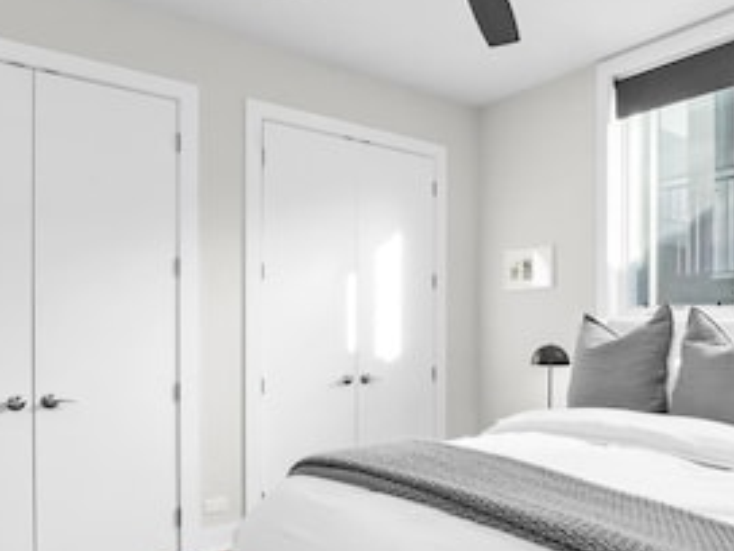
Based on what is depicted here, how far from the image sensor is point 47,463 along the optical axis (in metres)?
3.26

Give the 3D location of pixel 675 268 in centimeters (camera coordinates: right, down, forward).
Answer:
(171, -4, 346)

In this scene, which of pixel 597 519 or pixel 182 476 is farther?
pixel 182 476

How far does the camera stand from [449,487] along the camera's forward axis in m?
1.58

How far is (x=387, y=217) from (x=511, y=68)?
1.15 m

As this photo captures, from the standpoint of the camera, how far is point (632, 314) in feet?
11.6

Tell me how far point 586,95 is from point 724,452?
2.57 m

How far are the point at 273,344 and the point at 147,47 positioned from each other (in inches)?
61.1

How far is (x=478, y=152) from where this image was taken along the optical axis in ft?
15.4

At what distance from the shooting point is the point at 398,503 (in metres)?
1.69

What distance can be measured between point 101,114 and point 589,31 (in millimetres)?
2355

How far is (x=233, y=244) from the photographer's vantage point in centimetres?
376

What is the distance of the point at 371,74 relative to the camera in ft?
13.8

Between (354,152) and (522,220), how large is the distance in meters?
1.11

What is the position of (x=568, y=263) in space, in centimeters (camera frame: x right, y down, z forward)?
(123, -7, 393)

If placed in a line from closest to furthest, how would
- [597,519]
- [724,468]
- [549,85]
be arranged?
[597,519] < [724,468] < [549,85]

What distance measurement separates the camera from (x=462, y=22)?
343 centimetres

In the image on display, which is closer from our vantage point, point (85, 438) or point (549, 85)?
point (85, 438)

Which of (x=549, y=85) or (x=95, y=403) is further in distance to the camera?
(x=549, y=85)

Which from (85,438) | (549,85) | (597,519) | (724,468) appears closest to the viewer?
(597,519)

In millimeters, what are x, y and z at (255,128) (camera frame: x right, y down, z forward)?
(-519, -752, 3833)

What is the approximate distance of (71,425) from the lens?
3318 millimetres

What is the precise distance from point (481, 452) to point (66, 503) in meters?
2.09
